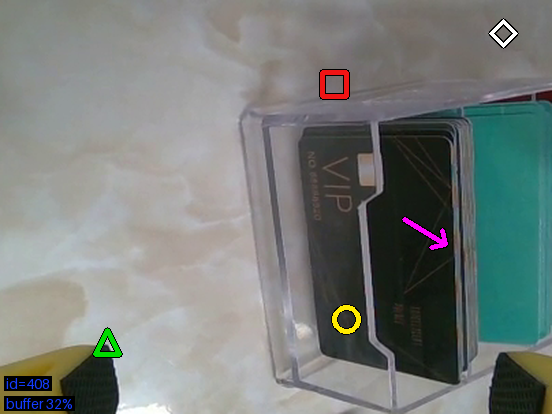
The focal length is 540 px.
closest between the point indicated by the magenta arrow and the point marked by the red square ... the point indicated by the magenta arrow
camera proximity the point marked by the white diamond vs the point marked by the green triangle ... the point marked by the green triangle
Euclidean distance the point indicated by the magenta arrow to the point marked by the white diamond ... 6 inches
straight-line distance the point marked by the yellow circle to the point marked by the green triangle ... 3 inches
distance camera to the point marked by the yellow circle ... 8 inches
